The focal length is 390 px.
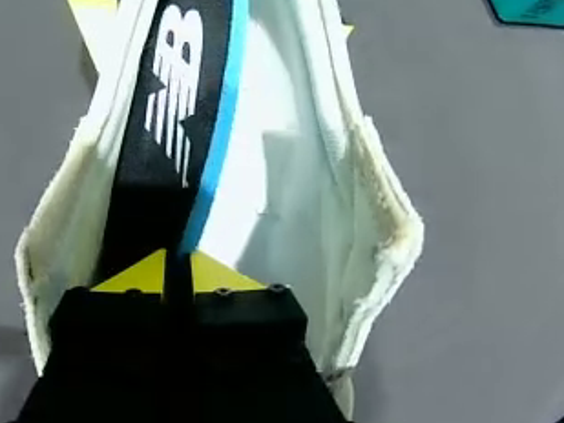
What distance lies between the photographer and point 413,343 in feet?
0.667

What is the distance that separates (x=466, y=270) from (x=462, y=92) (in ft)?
0.372

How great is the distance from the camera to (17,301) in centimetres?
14.8

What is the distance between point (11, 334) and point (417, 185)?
223 mm

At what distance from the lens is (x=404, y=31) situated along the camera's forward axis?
225mm

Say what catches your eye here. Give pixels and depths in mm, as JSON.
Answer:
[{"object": "insole", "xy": [179, 103], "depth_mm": 102}]

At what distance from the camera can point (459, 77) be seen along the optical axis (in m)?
0.234

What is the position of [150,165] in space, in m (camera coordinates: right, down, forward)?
(-0.037, -0.013, 0.103)

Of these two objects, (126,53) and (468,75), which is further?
(468,75)

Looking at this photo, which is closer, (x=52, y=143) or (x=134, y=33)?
(x=134, y=33)

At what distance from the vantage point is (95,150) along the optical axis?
8.4 cm

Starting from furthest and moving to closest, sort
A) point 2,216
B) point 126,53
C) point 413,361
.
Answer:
1. point 413,361
2. point 2,216
3. point 126,53

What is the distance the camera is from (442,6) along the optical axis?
0.241 m

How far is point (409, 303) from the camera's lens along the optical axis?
20.4 centimetres

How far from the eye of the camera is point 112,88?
0.273 ft

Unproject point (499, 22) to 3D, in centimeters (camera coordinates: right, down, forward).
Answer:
(19.3, -13.5, 26.1)

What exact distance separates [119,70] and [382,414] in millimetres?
214

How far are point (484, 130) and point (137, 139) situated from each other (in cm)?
22.6
